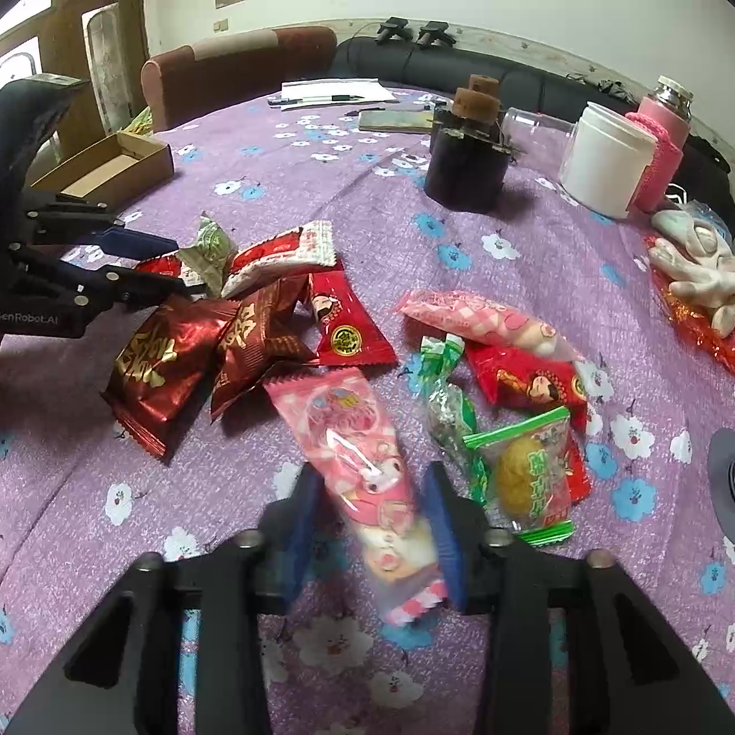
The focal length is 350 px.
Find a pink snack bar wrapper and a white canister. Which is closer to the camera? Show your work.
Pink snack bar wrapper: pixel (336, 417), depth ≈ 12.2 cm
White canister: pixel (609, 154), depth ≈ 21.4 cm
Compare the depths: 12.2 < 21.4
Closer to the camera: pink snack bar wrapper
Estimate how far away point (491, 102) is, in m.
0.177
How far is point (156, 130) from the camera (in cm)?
93.0
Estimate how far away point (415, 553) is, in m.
0.097
